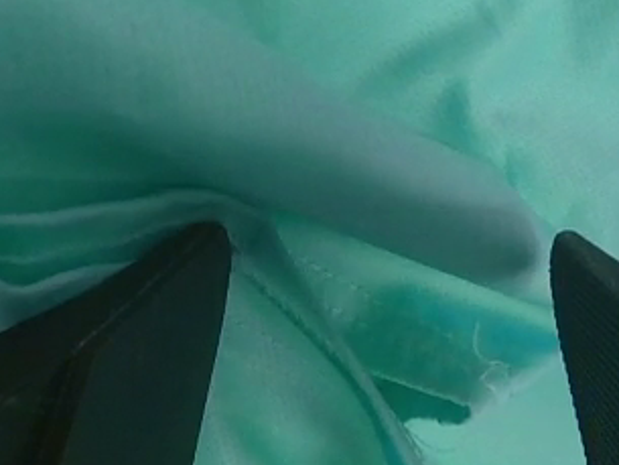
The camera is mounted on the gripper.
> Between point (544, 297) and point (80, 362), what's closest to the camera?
point (80, 362)
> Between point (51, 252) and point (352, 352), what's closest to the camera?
point (51, 252)
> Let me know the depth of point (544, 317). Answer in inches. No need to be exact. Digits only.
7
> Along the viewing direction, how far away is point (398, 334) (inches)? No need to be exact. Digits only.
7
